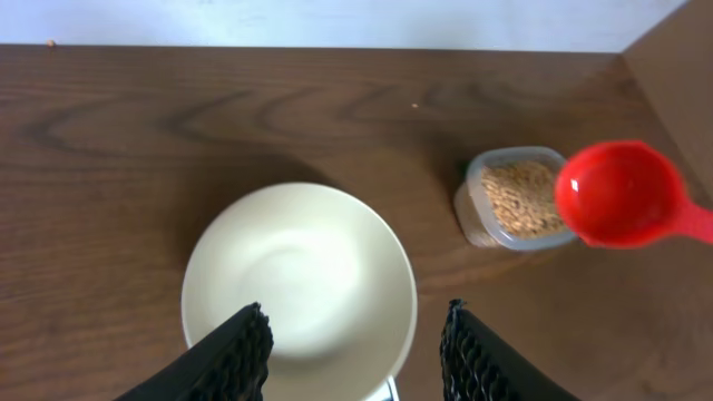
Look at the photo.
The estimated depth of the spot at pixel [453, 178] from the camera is 47.8 centimeters.
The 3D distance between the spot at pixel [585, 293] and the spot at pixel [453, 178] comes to 23.7 centimeters.
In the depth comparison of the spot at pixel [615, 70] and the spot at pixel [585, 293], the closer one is the spot at pixel [585, 293].
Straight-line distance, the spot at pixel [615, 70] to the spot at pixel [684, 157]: 22.2 centimeters.
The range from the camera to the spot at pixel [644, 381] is 46.2 centimeters.
